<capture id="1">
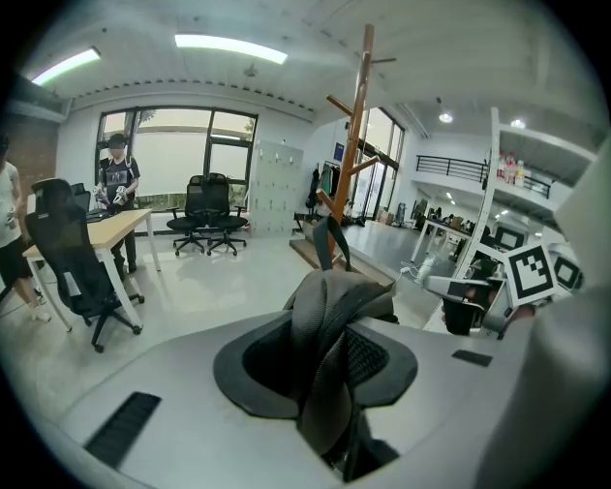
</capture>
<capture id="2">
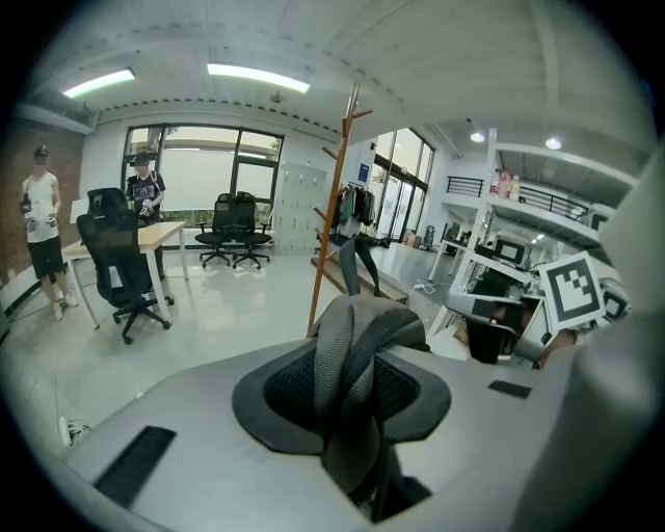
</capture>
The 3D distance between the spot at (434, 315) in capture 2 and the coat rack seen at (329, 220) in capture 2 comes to 1.79m.
